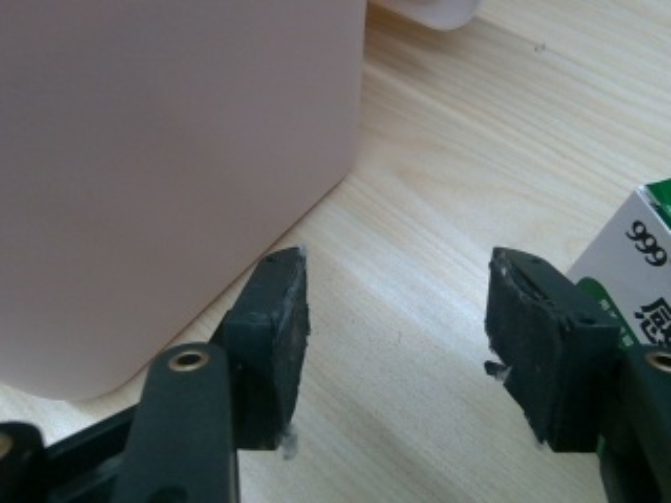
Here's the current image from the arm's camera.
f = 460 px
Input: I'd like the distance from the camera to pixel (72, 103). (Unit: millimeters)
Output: 85 mm.
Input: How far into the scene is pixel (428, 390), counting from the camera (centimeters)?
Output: 15 cm.
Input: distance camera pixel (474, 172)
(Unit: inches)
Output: 8 in.
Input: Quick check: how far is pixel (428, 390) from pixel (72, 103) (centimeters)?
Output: 12 cm.
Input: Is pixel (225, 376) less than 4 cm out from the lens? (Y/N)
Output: N.
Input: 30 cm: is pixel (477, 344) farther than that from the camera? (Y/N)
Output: N.
